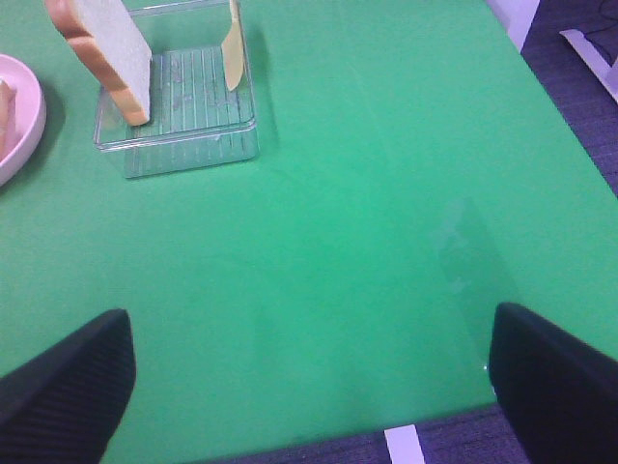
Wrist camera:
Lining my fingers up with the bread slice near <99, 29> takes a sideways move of 6 in to the left.
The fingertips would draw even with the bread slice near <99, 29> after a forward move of 13 in.
